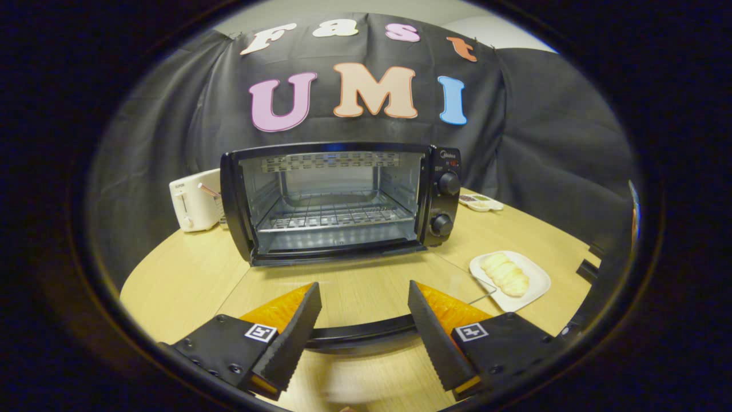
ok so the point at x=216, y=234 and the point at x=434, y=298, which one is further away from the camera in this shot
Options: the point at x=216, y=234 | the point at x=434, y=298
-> the point at x=216, y=234
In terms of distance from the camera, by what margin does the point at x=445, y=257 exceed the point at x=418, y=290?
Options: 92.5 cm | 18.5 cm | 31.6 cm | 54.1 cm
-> 18.5 cm
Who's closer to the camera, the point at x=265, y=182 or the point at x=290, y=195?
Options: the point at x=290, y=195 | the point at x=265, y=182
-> the point at x=265, y=182
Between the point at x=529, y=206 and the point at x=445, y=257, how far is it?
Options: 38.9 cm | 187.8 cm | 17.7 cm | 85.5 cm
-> 85.5 cm
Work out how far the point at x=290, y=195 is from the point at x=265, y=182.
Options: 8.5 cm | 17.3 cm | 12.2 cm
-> 12.2 cm
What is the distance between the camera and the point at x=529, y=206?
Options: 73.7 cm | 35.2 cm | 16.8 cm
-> 73.7 cm
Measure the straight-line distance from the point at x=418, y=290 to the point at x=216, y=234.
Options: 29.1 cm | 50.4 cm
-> 50.4 cm
